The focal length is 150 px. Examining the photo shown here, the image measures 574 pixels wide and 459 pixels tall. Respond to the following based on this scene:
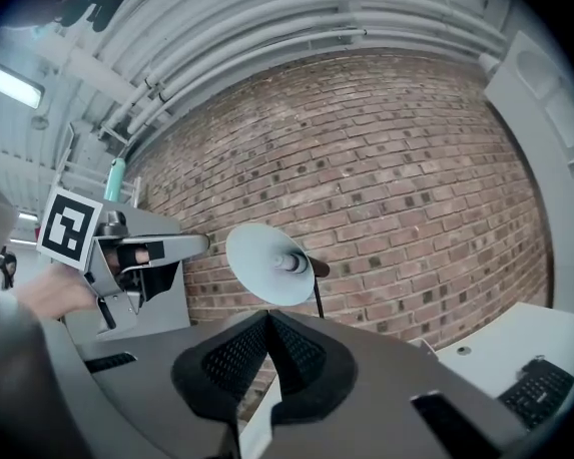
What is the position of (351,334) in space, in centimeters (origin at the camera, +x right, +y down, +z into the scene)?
(3.6, 5.7, 7.0)

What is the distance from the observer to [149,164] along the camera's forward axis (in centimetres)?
93.3

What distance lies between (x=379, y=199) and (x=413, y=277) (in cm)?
30.4

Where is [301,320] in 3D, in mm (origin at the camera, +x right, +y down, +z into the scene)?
(10, 57, 87)

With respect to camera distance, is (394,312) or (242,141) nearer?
(394,312)

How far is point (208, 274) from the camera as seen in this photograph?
24.64 inches

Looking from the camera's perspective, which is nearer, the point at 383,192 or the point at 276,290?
the point at 276,290

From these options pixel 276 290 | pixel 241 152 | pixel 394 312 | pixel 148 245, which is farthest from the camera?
pixel 241 152

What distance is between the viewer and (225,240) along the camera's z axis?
633 millimetres

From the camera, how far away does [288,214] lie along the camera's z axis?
58.7cm

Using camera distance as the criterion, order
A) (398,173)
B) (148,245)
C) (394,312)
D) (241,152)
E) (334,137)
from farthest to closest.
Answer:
(241,152) > (334,137) > (398,173) > (394,312) > (148,245)

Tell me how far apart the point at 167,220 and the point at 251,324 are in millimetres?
713

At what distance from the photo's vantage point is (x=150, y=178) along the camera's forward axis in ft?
2.901

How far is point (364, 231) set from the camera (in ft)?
1.685

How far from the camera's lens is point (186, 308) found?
21.61 inches

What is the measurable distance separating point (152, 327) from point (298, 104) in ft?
3.926

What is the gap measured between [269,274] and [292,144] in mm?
593

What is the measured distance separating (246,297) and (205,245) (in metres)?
0.479

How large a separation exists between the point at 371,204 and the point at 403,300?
359mm

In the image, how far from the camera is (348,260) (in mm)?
510

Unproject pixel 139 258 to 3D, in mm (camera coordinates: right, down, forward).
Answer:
(-148, 29, 112)

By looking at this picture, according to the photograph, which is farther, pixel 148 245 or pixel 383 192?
pixel 383 192

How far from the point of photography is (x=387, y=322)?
1.431 feet
